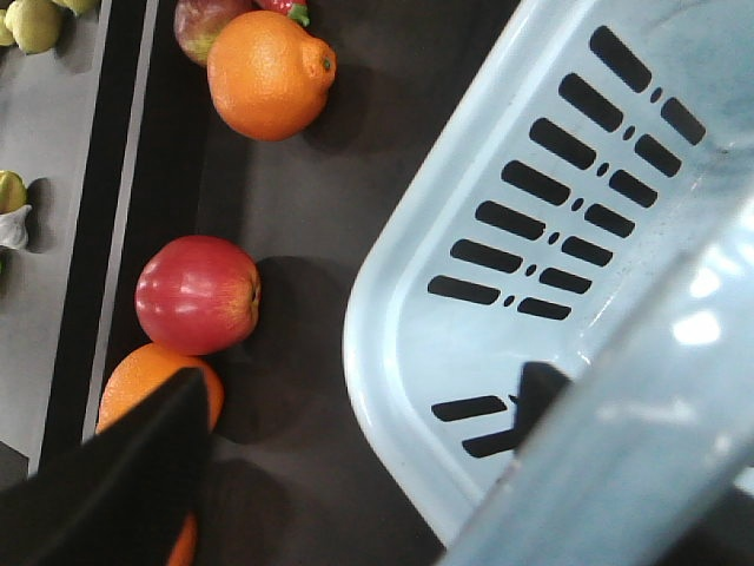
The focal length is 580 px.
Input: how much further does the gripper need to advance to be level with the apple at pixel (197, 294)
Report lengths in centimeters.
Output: 28.1
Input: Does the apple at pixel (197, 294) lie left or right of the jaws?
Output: left
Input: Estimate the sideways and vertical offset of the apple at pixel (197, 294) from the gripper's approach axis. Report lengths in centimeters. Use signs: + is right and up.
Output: [-11.4, -10.7]
